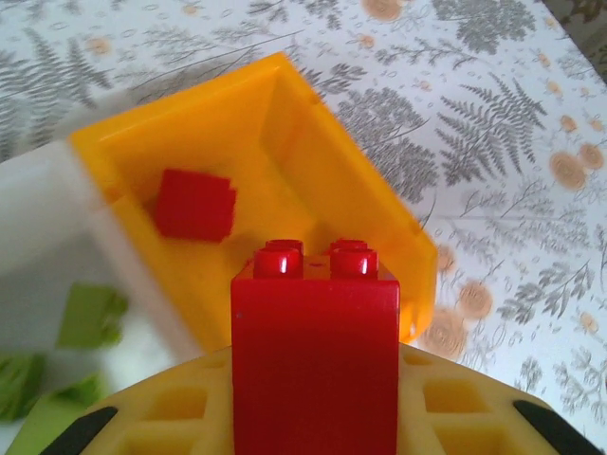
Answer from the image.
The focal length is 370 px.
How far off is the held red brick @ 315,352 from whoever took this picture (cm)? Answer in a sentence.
From where the picture was taken, the held red brick @ 315,352 is about 6.6 cm away.
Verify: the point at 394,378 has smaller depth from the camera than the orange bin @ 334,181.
yes
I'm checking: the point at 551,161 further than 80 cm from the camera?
no
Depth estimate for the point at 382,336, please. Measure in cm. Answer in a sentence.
The estimated depth of the point at 382,336 from the camera is 6.6 cm.
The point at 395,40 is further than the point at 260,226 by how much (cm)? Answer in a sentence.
With the point at 260,226 set to zero depth, the point at 395,40 sits at 9.5 cm.
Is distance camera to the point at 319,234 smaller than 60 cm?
yes
